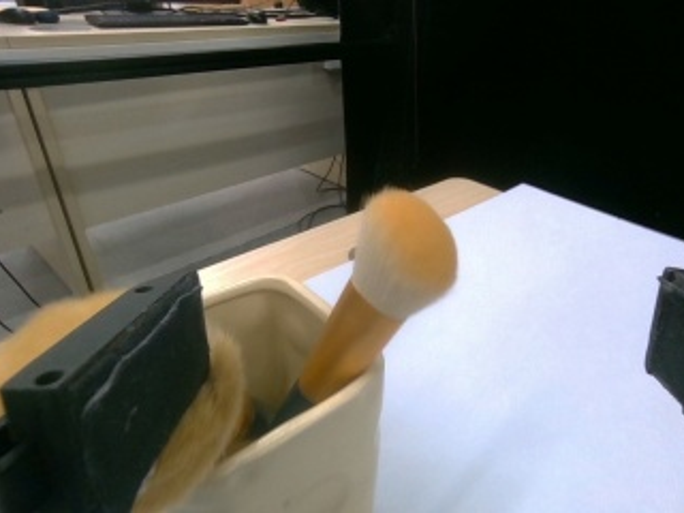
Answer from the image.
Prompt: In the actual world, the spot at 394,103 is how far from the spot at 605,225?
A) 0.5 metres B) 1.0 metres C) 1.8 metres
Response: B

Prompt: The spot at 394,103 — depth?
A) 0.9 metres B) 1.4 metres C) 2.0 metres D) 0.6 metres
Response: B

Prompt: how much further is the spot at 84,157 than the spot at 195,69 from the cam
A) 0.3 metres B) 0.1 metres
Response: A

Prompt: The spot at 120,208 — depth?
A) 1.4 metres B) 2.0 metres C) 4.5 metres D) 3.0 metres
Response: A

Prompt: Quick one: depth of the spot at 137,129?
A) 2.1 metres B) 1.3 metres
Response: B

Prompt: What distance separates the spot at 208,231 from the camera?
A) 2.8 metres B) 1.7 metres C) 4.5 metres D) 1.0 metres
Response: B

